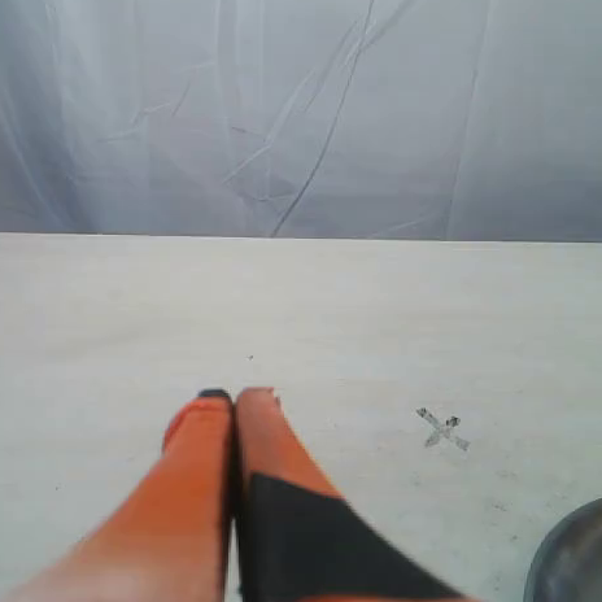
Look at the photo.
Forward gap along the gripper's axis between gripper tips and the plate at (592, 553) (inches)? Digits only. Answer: 6.1
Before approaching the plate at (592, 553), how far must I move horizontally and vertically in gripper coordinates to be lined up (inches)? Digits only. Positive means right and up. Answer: [7.2, -7.2]
